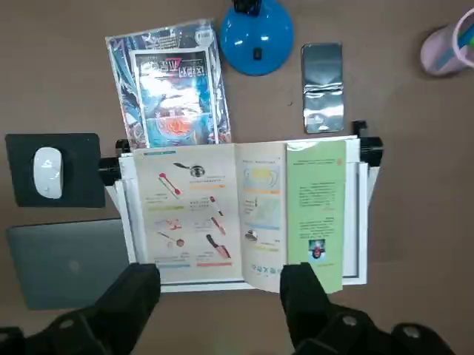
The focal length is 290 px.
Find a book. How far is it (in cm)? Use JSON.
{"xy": [232, 211], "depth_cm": 48.2}
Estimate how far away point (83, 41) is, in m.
0.563
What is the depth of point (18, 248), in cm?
65.4
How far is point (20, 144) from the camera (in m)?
0.612
